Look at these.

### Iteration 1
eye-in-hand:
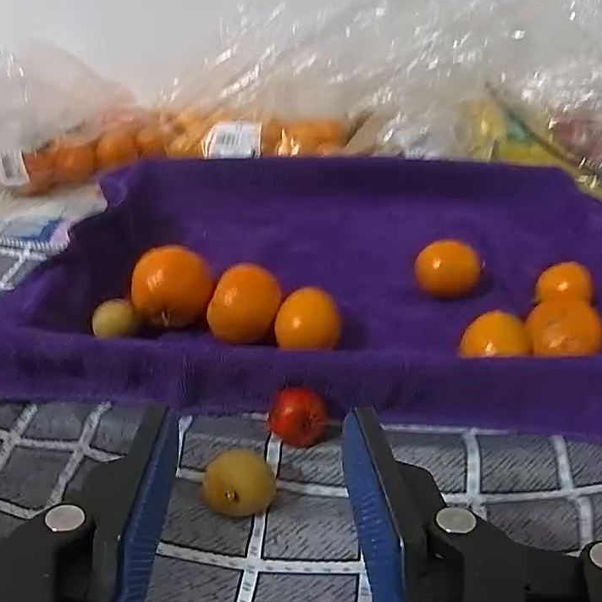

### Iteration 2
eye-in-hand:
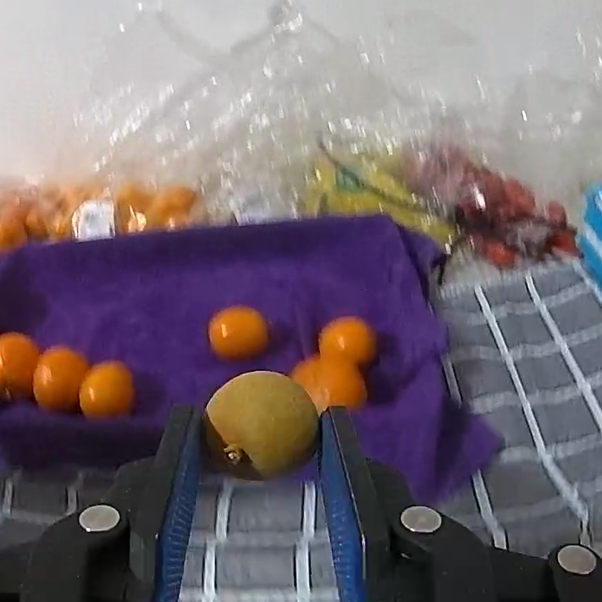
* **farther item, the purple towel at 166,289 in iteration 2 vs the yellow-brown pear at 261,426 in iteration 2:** The purple towel
